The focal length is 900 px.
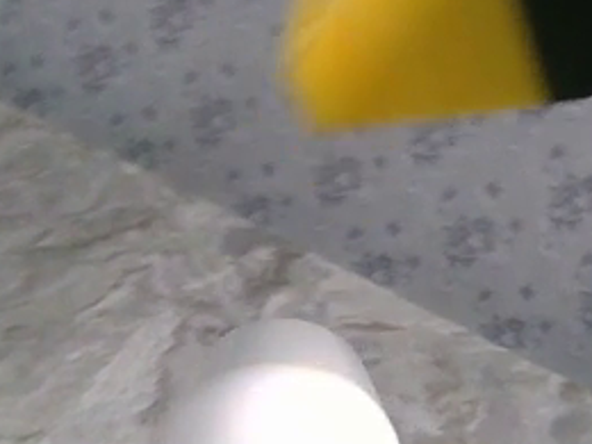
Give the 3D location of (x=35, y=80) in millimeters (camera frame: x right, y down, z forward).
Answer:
(-235, -126, 804)

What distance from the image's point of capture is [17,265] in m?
0.555

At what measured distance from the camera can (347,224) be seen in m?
0.746

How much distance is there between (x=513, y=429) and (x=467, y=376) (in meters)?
0.051

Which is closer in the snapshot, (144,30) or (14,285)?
(14,285)

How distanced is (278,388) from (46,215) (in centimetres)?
57.5

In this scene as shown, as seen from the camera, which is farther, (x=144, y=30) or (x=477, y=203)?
(x=144, y=30)

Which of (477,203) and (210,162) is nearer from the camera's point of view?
(477,203)

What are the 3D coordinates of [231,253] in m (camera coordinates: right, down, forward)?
(-0.047, 0.024, 0.647)

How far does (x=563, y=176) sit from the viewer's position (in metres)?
0.666

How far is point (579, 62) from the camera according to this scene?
0.173 metres

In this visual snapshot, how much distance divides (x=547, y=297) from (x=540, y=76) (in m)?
0.558

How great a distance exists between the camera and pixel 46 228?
599 millimetres

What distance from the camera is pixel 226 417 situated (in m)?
0.062

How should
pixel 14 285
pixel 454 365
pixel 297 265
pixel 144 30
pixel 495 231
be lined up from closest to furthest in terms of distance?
pixel 14 285, pixel 454 365, pixel 297 265, pixel 495 231, pixel 144 30

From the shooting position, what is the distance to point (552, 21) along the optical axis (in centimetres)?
17.0

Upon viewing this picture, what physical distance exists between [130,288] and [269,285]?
0.103 meters

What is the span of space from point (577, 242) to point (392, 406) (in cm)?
22.2

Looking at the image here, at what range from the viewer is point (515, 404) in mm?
595

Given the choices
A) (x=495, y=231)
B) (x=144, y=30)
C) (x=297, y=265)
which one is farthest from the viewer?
(x=144, y=30)

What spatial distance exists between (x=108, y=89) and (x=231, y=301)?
0.915 ft

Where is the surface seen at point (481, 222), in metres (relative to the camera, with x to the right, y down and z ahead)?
(0.144, 0.001, 0.702)

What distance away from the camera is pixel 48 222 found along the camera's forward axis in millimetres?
608
